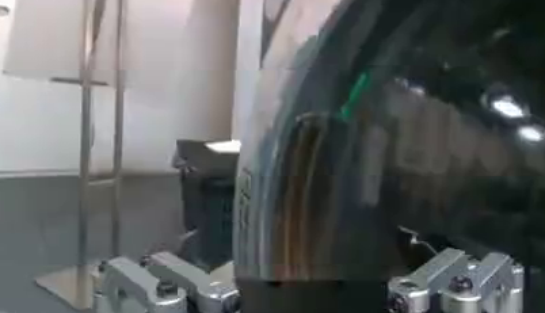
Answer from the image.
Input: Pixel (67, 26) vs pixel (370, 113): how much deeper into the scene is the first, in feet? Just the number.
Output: 3
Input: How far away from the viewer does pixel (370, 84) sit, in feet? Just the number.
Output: 1
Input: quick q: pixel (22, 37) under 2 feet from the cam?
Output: No.
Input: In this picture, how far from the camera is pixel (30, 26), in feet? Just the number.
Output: 4
